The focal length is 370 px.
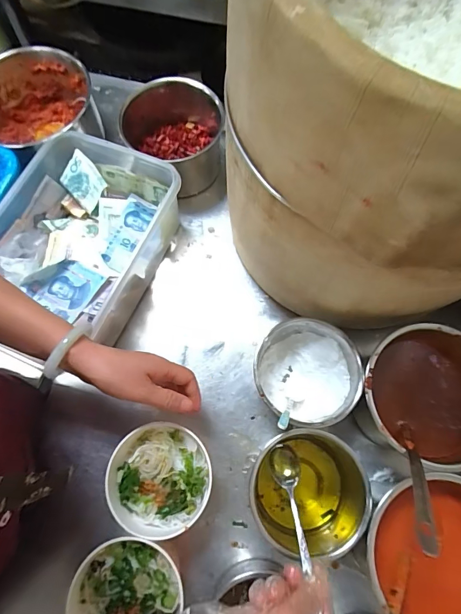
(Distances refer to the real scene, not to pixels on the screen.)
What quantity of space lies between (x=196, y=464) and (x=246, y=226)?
29.3 centimetres

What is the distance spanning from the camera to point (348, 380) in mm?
483

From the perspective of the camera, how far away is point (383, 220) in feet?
0.854

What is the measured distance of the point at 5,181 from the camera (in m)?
0.524

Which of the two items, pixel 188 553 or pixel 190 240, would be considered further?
pixel 190 240

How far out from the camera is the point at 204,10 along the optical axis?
113.5cm

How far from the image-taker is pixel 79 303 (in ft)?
1.655

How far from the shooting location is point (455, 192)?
0.220m

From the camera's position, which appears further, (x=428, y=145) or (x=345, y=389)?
(x=345, y=389)

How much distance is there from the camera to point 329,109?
0.228 meters

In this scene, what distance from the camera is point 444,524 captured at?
0.417 m

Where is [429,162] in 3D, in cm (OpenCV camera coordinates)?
(11.4, -8.3, 21.2)

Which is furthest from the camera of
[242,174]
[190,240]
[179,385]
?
[190,240]

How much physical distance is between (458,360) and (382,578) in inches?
10.05

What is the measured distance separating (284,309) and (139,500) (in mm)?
321

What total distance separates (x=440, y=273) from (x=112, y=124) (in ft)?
2.059

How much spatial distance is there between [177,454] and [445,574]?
1.047ft

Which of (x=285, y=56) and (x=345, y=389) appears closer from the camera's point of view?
(x=285, y=56)

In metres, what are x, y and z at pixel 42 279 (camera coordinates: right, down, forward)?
(-0.261, -0.038, 0.516)

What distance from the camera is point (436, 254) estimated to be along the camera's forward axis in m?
0.285

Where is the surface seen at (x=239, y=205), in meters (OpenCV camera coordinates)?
(0.011, -0.122, 0.447)

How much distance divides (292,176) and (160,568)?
42.4 centimetres

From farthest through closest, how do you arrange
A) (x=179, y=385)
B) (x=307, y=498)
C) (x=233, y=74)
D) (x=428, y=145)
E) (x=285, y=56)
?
(x=307, y=498) → (x=179, y=385) → (x=233, y=74) → (x=285, y=56) → (x=428, y=145)
